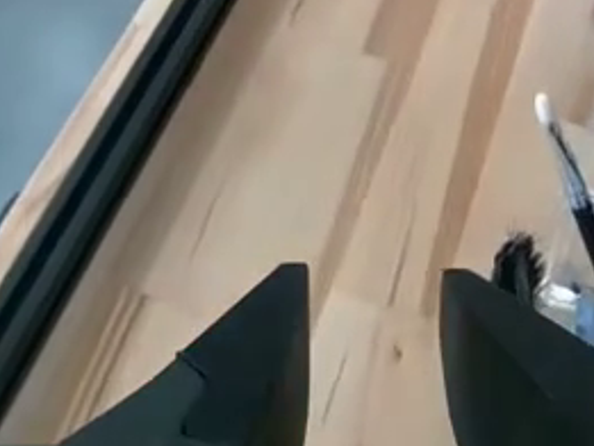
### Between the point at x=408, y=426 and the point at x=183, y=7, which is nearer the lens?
the point at x=408, y=426

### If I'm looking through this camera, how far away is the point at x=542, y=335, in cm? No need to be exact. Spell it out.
eight centimetres

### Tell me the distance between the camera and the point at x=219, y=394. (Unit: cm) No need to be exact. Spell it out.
seven centimetres

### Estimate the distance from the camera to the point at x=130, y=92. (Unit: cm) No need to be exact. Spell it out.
thirty-two centimetres

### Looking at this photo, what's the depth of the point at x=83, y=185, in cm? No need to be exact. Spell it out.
thirty-one centimetres

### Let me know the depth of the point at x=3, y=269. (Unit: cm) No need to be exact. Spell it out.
twenty-nine centimetres

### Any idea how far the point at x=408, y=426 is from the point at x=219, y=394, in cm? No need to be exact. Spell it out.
twenty-two centimetres

